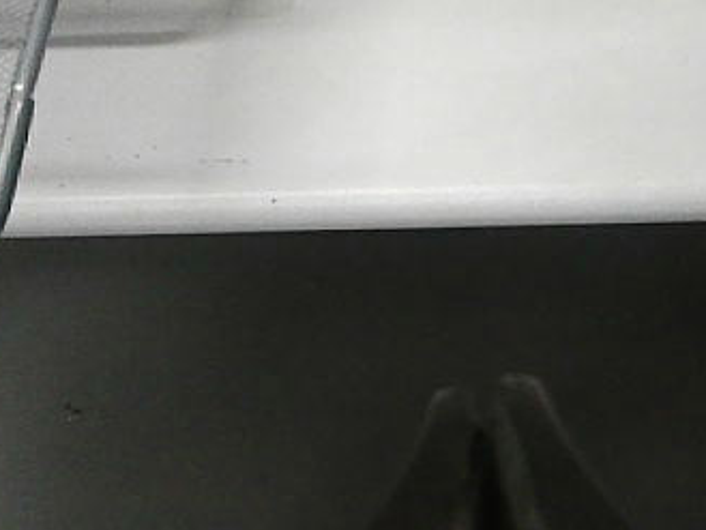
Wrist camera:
Along the camera's viewing axis, the point at [134, 93] is 0.470 m out.
Looking through the camera, the point at [696, 155] is about 0.411 m away.
The image puts the point at [286, 89] at a depth of 0.458 m.
The segment joining the point at [134, 398] and the point at [177, 275] has a length of 0.143 m.
Relative to the camera, the point at [134, 398] sits at a depth of 1.225 m.
The direct distance between the point at [537, 265] and the point at [134, 93] works out to 0.725 m.
